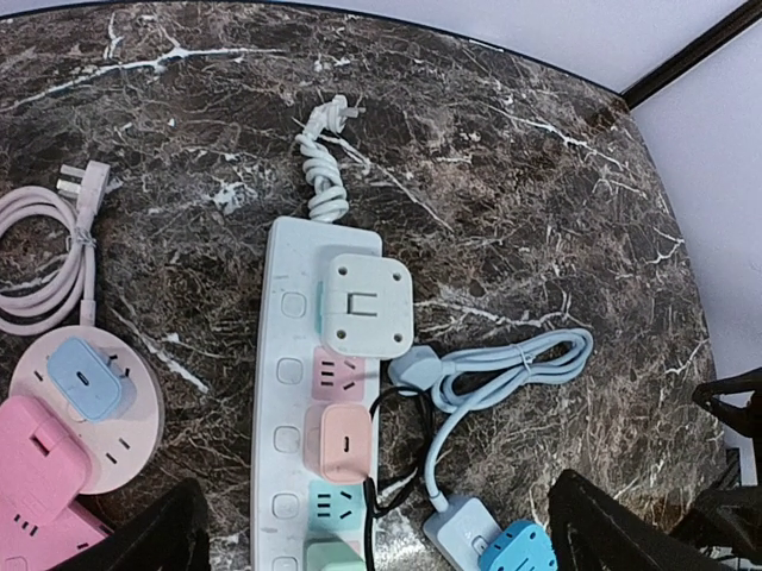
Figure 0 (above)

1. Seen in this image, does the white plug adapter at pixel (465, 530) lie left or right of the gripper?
right
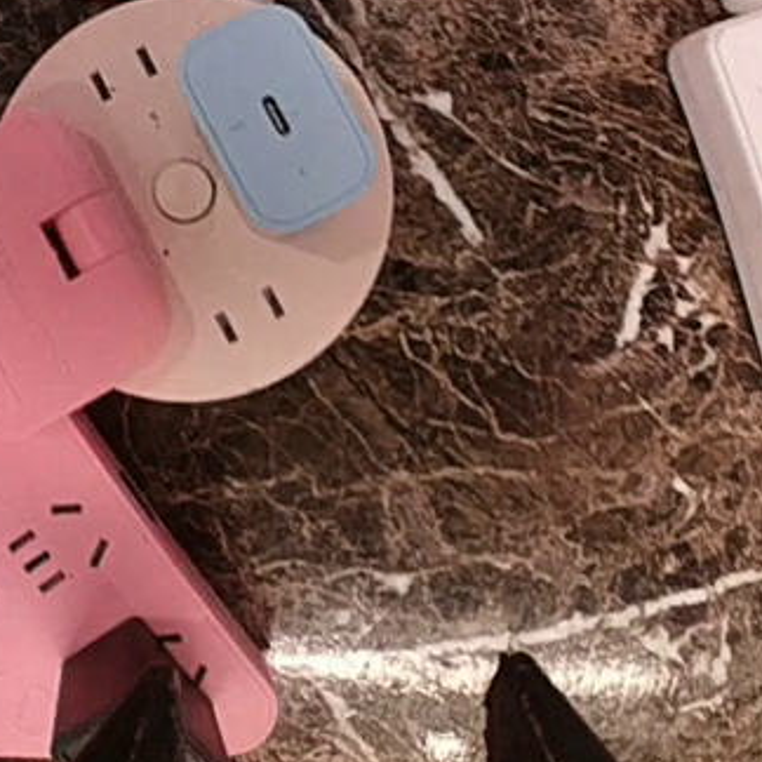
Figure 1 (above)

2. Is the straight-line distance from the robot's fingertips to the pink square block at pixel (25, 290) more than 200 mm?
no
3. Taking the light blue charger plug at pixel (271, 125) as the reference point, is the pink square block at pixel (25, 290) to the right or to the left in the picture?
left
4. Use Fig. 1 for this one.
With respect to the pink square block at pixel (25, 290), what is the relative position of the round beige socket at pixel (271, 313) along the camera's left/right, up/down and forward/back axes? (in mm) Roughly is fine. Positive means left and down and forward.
(-53, +6, +22)
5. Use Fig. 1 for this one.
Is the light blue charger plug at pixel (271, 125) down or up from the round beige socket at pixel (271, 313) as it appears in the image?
up
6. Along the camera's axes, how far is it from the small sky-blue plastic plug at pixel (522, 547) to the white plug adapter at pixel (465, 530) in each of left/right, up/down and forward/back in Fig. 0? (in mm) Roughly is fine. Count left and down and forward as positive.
(+44, -17, +9)
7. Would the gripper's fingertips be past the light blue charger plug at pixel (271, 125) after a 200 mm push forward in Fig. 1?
yes
